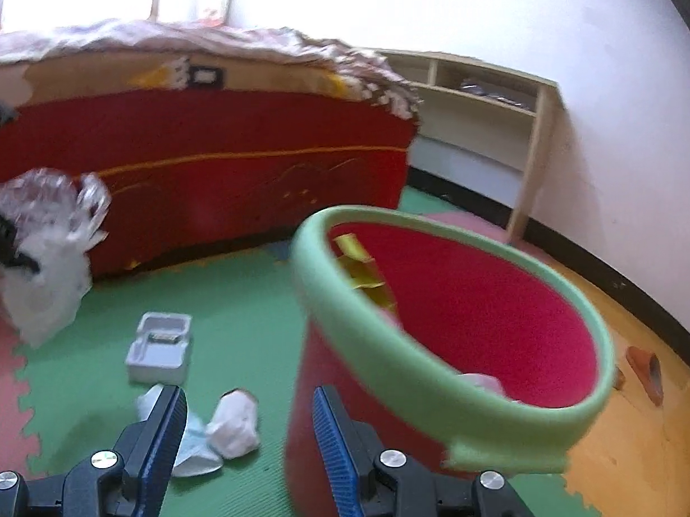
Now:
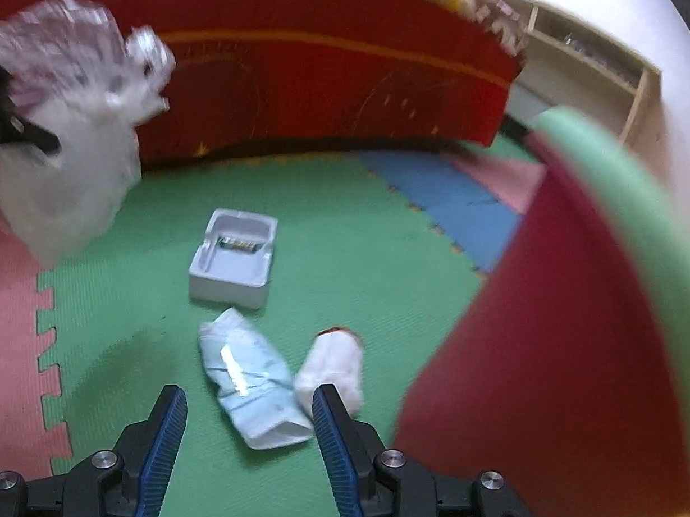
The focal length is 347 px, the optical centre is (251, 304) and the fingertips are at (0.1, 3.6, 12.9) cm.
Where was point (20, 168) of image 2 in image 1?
[17, 282]
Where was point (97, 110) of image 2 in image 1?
[61, 243]
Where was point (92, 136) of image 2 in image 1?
[59, 260]
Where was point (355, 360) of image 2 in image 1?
[249, 410]
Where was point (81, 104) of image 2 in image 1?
[51, 240]
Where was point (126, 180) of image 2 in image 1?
[83, 288]
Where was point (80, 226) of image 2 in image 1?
[55, 319]
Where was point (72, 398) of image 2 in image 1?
[50, 457]
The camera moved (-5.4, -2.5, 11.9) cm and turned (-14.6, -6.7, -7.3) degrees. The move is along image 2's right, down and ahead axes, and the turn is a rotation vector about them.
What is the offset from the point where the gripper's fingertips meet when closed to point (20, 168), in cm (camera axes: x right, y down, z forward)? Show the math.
Match in image 1: (17, 282)
Lens distortion: too large to triangulate
Depth by eye: about 14.4 cm
Right of the camera: about -12.4 cm
Down from the camera: about -7.3 cm
From the fingertips = (right, down, depth) - fingertips = (-12.4, -7.3, 14.4) - (0.1, 3.6, 12.9) = (-12.5, -10.9, 1.5) cm
Between the fingers? no
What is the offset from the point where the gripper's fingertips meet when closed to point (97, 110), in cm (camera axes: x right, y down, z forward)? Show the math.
Match in image 1: (61, 243)
Lens distortion: too large to triangulate
Depth by eye: about 16.1 cm
Right of the camera: about -8.8 cm
Down from the camera: about -11.1 cm
From the fingertips = (right, down, depth) - fingertips = (-8.8, -11.1, 16.1) - (0.1, 3.6, 12.9) = (-8.9, -14.7, 3.2) cm
Between the fingers? no
